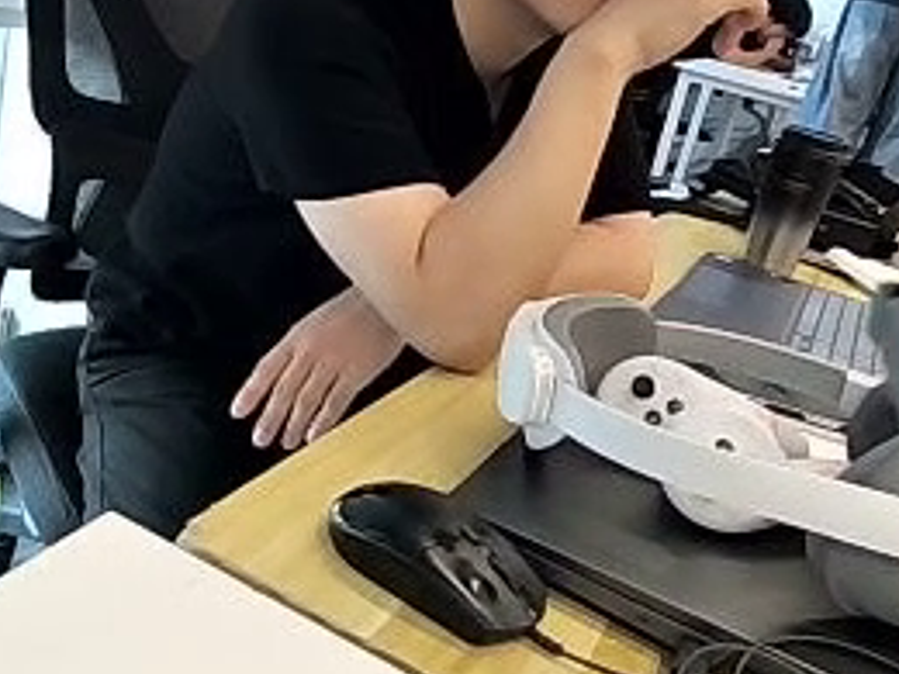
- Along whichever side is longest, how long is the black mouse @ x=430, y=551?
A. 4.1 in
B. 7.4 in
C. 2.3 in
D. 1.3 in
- A
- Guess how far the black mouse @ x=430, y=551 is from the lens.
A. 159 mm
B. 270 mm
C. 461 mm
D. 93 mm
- C
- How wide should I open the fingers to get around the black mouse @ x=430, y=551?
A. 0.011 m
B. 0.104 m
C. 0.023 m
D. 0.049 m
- D
